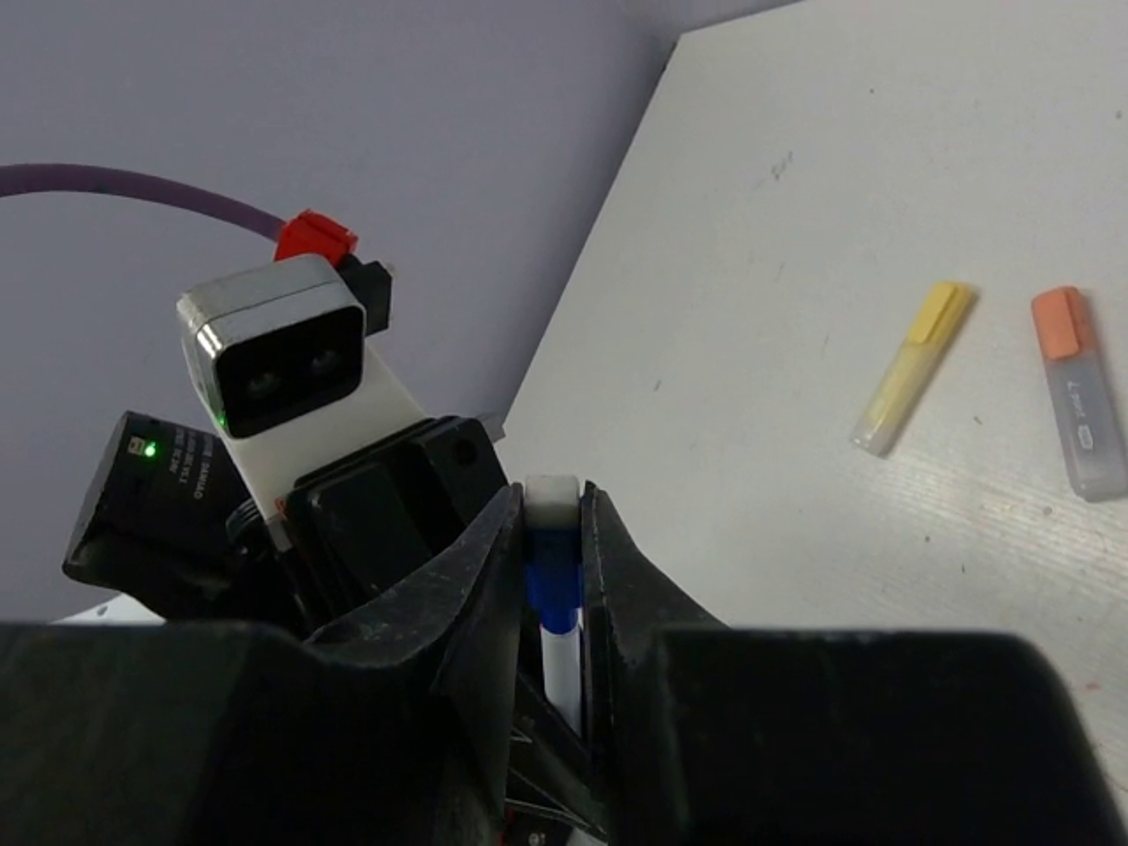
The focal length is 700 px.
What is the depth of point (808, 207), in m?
0.56
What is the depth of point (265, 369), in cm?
18.1
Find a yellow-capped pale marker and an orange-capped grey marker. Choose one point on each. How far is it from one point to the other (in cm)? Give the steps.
Yellow-capped pale marker: pixel (912, 369), depth ≈ 43.5 cm
Orange-capped grey marker: pixel (1079, 393), depth ≈ 35.9 cm
Offset across the image ≈ 5.5 cm
Depth offset = 43.5 - 35.9 = 7.6 cm
Distance = √(offset across the image² + depth offset²) = √(5.5² + 7.6²) = 9.4 cm
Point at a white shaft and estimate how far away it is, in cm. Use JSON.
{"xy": [561, 661], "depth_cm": 17.0}
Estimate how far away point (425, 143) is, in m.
0.72
